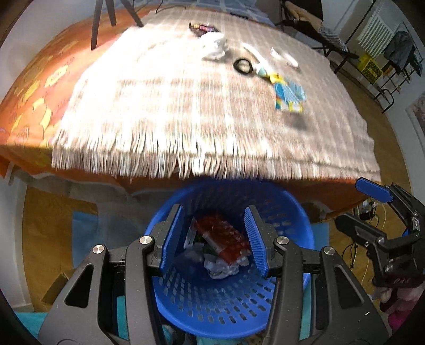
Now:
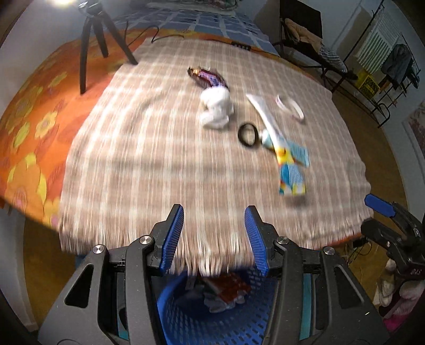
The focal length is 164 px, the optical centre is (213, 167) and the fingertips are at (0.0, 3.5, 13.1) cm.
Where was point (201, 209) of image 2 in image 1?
[197, 113]
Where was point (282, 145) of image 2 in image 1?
[275, 71]
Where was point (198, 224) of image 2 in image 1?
[193, 124]
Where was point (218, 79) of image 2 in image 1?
[215, 30]
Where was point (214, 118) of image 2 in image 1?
[211, 52]
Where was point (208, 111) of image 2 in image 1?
[205, 47]
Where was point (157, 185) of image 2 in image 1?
[156, 95]
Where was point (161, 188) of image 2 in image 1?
[160, 97]
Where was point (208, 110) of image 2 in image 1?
[205, 47]
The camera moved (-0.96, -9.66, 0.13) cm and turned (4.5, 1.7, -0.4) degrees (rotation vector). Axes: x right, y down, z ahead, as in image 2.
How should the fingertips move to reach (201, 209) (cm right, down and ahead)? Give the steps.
Same point in image 1: (197, 113)
Lens distortion: small
Without the rotation = (197, 113) rotated by (-4.5, -1.7, 0.4) degrees = (193, 127)
Shift in y = 127 − 209 = -82 px
Pixels from centre = 127 − 167 = -40 px
Depth = (focal length × move down − pixels from centre × move ahead) ÷ shift = (164 × (-9.66) − (-40) × 0.13) ÷ (-82) = (-1584.24 − (-5.2)) ÷ (-82) = -1579.04 ÷ (-82) = 19.3 cm
Right of the camera = (x − centre x) × depth ÷ focal length = (201 − 213) × 19.3 ÷ 164 = -1.4 cm
Down from the camera = (y − centre y) × depth ÷ focal length = (209 − 167) × 19.3 ÷ 164 = 4.9 cm
Offset = (right, down, depth) − fingertips = (-1.4, 4.9, 19.3) − (0.0, 3.5, 13.1) = (-1.4, 1.4, 6.2) cm
If I closed now, would that point be between the fingertips? no
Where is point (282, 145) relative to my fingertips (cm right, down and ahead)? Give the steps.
Same point in image 1: (275, 71)
Lens distortion: too large to triangulate
Estimated depth ≈ 21.6 cm
Right of the camera ≈ 9.8 cm
Down from the camera ≈ -3.2 cm
Offset = (right, down, depth) − fingertips = (9.8, -3.2, 21.6) − (0.0, 3.5, 13.1) = (9.8, -6.7, 8.5) cm
If I closed now, would that point be between the fingertips? no
